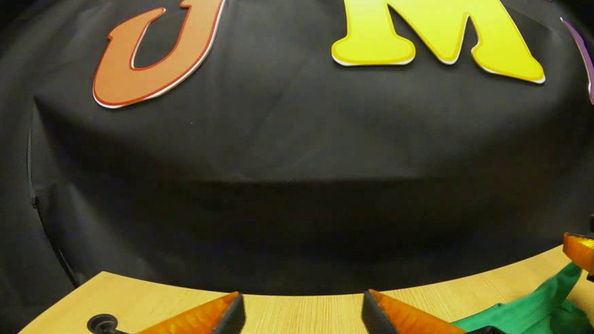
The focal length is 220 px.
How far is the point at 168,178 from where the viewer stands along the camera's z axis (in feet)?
0.923

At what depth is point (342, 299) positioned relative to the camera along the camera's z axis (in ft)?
0.764

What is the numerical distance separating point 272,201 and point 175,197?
0.158m

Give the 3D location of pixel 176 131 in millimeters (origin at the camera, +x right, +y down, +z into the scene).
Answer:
(-166, -61, 265)

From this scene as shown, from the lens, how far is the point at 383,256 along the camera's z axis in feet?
0.798

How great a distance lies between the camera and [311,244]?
0.850 ft

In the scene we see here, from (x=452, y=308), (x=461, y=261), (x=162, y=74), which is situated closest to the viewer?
(x=452, y=308)

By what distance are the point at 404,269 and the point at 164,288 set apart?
38.5 cm

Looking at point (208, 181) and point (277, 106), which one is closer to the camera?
point (277, 106)

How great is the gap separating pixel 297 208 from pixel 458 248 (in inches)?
9.18

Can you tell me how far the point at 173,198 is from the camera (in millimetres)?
290

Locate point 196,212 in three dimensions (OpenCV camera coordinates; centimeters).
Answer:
(-14.8, 6.9, 28.6)

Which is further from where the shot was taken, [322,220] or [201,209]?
[201,209]

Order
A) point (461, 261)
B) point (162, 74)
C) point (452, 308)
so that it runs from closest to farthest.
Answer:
1. point (452, 308)
2. point (461, 261)
3. point (162, 74)

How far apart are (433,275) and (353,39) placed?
0.377 m

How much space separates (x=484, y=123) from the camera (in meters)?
0.186

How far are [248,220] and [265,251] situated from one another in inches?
2.17

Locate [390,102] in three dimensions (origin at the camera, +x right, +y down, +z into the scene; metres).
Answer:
(0.099, -0.085, 0.215)

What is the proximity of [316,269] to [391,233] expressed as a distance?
0.383 feet

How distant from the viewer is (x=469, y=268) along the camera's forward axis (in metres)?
0.216

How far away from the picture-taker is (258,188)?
25.7 centimetres

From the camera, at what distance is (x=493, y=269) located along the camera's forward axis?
0.675 ft

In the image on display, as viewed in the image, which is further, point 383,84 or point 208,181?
point 208,181
